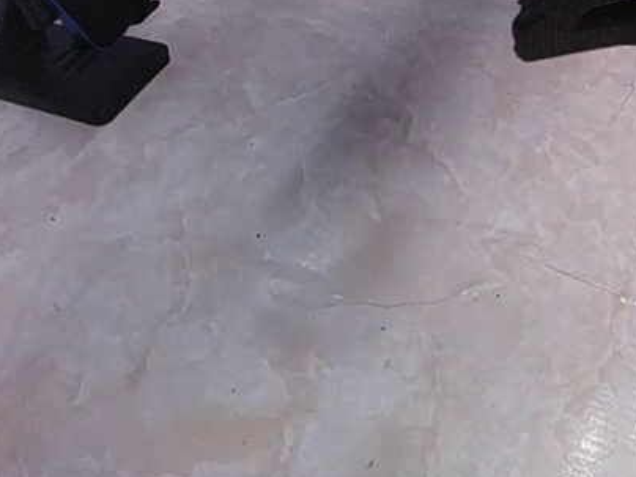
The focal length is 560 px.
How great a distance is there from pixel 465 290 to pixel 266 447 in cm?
10.2

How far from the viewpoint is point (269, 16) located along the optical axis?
34.7cm

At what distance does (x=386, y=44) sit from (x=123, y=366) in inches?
9.56

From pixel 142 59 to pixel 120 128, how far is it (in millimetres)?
54

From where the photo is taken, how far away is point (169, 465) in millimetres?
174

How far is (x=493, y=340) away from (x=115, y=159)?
19.3 centimetres

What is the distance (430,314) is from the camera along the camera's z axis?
21.4 cm

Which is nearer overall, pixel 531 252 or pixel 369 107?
pixel 531 252

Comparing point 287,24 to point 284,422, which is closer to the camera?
point 284,422

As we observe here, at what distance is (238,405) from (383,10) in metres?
0.284

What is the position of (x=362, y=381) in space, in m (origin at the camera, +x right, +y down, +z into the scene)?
(0.016, 0.052, 0.196)

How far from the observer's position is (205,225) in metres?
0.238

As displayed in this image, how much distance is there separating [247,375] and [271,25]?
0.234 meters

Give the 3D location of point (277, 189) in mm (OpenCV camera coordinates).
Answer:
(-18, -22, 251)

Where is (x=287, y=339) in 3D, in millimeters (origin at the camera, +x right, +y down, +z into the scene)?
(-12, 37, 205)

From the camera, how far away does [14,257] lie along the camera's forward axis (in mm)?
224

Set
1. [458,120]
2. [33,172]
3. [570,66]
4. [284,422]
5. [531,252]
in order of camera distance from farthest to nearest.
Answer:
[570,66]
[458,120]
[33,172]
[531,252]
[284,422]

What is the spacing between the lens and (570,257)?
0.234 m

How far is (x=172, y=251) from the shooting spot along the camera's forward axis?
229 mm

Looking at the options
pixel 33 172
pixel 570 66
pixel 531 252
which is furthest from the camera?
pixel 570 66

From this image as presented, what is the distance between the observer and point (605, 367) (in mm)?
200

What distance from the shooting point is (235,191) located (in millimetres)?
250

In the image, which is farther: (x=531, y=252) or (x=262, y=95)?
(x=262, y=95)
